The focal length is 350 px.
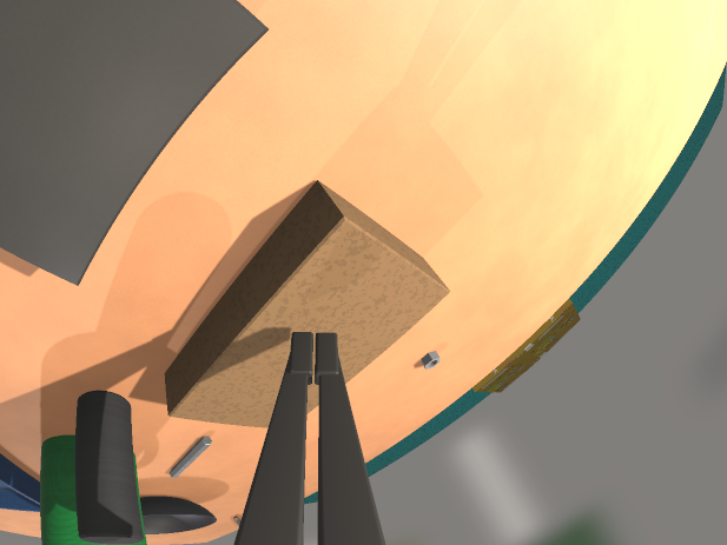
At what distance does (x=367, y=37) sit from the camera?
9.1 centimetres

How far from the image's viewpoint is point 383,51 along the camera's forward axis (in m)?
0.096

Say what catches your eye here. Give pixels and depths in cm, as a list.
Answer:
- box (59, 107): 4.1 cm
- cylinder (105, 471): 10.8 cm
- bowl (174, 520): 30.9 cm
- nut (430, 360): 24.6 cm

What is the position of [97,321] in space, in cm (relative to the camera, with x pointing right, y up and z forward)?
(-11.0, -2.1, 11.3)

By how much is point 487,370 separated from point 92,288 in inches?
14.05

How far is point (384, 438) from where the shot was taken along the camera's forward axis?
367mm

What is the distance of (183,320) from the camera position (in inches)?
5.25

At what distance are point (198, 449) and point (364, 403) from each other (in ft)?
0.442

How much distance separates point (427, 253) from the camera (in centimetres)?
17.2

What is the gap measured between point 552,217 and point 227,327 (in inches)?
7.98

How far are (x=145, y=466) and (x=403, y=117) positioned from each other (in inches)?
12.00

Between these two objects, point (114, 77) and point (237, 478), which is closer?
point (114, 77)

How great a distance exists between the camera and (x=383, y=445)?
1.276ft

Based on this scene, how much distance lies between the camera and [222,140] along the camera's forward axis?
94mm

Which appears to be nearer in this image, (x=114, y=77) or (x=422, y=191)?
(x=114, y=77)

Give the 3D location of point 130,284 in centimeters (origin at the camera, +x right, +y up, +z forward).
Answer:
(-8.8, -0.5, 11.0)

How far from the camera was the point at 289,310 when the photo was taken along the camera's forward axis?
0.117 metres

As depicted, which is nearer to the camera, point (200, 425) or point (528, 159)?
point (528, 159)
